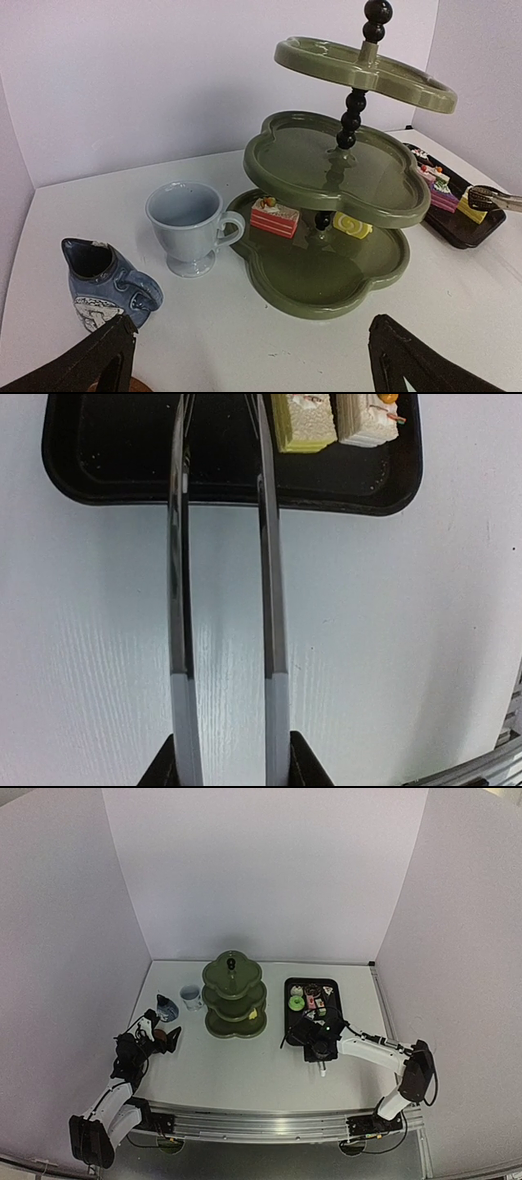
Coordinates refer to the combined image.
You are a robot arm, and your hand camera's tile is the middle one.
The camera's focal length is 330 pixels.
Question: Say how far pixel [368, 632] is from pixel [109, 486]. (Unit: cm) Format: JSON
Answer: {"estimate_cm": 20.2}

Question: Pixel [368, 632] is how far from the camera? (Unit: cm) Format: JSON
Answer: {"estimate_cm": 23.1}

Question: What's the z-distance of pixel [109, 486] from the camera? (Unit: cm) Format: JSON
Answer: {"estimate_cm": 17.5}

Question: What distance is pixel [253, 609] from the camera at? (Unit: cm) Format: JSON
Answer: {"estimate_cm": 21.0}

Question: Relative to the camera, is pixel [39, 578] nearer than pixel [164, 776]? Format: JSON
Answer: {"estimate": false}

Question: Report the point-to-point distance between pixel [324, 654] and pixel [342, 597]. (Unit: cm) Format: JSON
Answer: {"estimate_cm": 4.1}

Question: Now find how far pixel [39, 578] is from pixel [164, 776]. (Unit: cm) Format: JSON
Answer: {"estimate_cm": 17.0}

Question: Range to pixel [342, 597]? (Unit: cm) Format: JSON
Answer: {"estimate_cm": 22.2}

